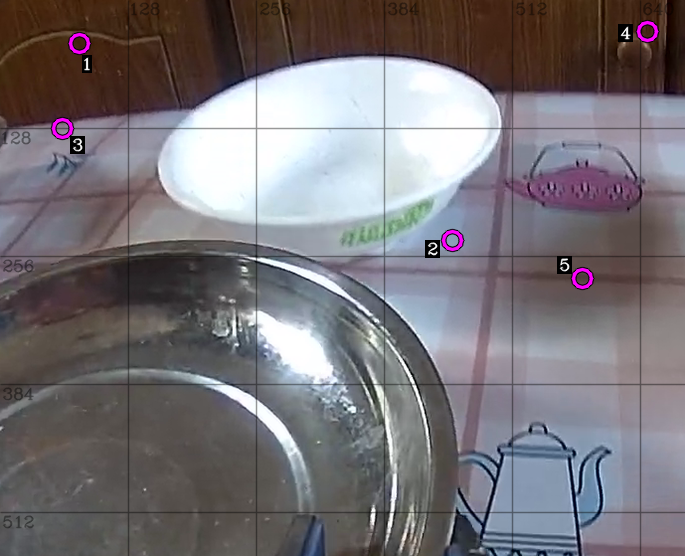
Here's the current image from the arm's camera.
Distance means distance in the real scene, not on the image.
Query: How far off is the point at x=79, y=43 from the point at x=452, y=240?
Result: 528 mm
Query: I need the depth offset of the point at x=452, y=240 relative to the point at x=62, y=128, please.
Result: -195 mm
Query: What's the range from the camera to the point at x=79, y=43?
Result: 693 mm
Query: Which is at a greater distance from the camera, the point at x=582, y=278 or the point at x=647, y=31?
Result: the point at x=647, y=31
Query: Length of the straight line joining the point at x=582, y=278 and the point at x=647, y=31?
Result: 337 mm
